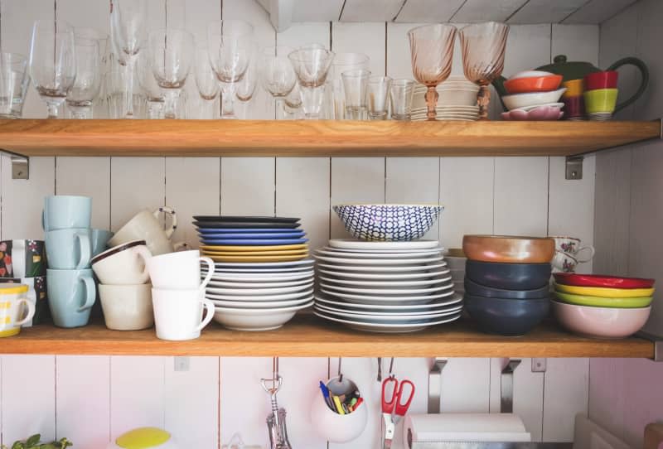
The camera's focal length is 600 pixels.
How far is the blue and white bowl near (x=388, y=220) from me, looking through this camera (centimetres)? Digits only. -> 110.2
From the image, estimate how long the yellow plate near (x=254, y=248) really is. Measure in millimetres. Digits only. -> 189
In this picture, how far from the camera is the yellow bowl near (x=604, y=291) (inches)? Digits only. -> 41.0
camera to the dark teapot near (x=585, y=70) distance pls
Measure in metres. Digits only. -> 1.150
